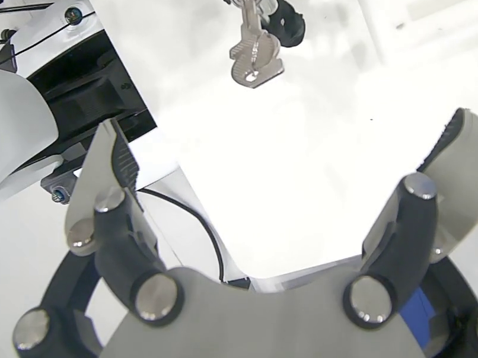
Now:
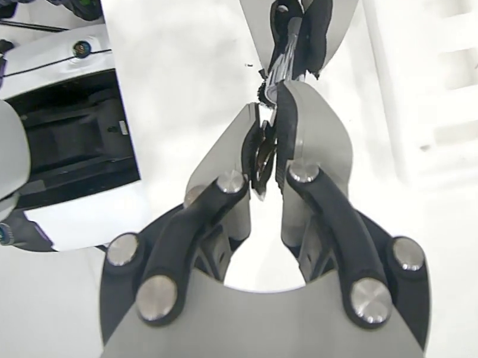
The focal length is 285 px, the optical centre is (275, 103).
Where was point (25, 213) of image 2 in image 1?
[74, 173]
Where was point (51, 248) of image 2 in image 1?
hidden
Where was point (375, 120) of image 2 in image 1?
[350, 11]
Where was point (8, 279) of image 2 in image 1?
hidden
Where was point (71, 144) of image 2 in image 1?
[94, 107]
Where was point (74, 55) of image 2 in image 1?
[68, 23]
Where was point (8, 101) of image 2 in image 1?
[27, 79]
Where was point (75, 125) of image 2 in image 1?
[92, 89]
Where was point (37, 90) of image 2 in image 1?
[48, 64]
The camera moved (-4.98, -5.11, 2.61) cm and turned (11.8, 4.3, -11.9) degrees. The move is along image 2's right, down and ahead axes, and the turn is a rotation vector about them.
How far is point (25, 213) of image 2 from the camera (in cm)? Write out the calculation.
Match in image 1: (74, 173)
Lens distortion: too large to triangulate
Depth ≈ 72.8 cm
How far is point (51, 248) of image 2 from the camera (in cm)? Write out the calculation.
Match in image 1: hidden, so can't triangulate
Depth ≈ 76.1 cm
